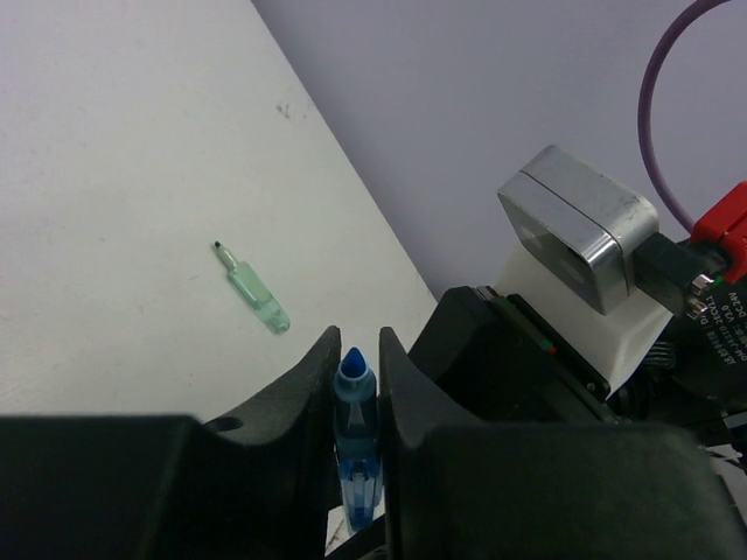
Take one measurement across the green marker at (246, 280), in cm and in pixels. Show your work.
Physical size ≈ 11.5 cm
Endpoints: (216, 241), (284, 331)
Size in the image = √((284 − 216)² + (331 − 241)²) = 113 px
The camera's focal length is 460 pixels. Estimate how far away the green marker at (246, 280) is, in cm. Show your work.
Depth = focal length × physical size / size in the image = 460 × 11.5 / 113 = 46.8 cm
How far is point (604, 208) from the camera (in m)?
0.12
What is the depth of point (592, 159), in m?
0.65
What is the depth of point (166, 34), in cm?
53.8
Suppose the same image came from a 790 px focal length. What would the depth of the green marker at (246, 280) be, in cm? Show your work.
Depth = focal length × physical size / size in the image = 790 × 11.5 / 113 = 80.4 cm
